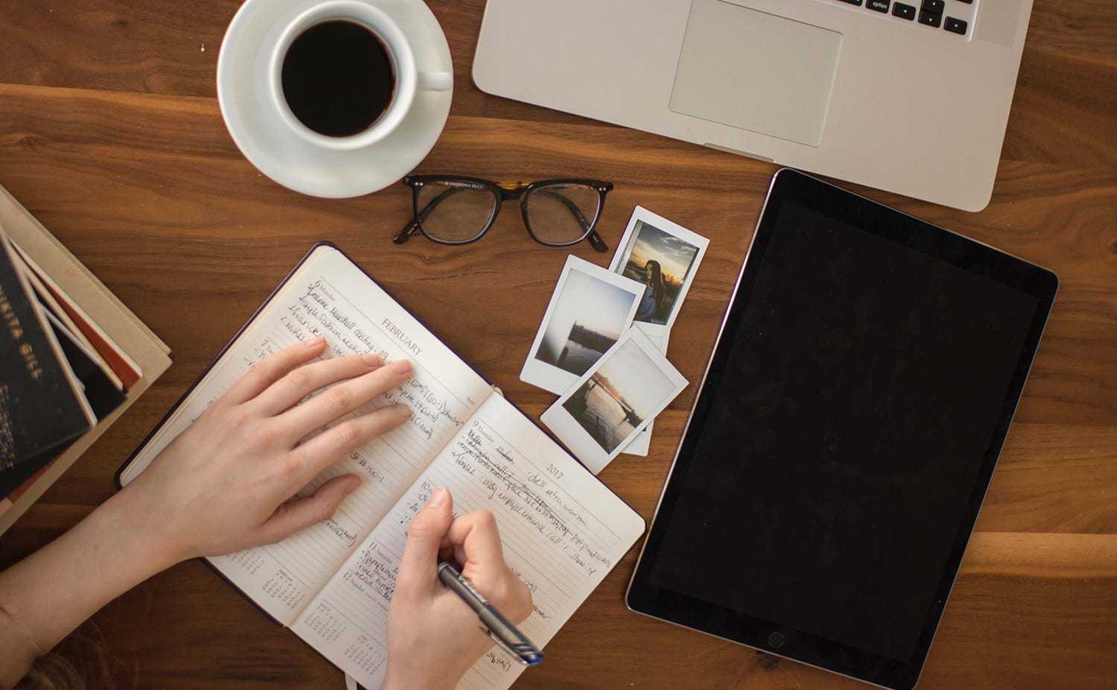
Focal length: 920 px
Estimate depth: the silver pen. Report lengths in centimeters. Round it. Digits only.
56

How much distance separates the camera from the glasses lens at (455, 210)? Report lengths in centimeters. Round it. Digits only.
60

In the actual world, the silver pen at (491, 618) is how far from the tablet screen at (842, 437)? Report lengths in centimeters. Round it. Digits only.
27

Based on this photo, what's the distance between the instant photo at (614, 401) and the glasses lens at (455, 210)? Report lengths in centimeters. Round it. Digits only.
17

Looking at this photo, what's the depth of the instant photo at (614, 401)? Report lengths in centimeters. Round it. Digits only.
62

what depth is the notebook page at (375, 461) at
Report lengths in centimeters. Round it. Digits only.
60

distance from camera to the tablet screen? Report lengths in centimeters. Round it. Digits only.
63

